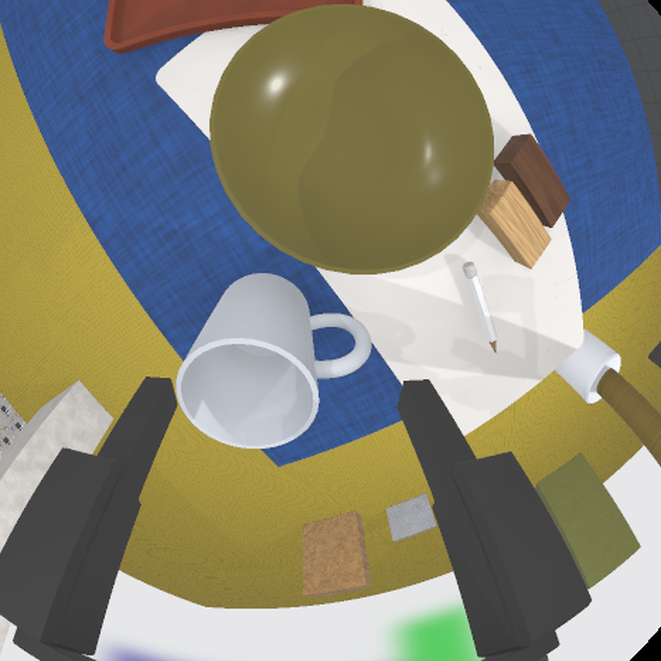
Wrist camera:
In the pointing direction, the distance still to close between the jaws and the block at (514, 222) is 8.9 centimetres.
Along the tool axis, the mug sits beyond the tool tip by 8.4 centimetres.
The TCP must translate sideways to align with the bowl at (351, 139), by 4.5 centimetres to the right.
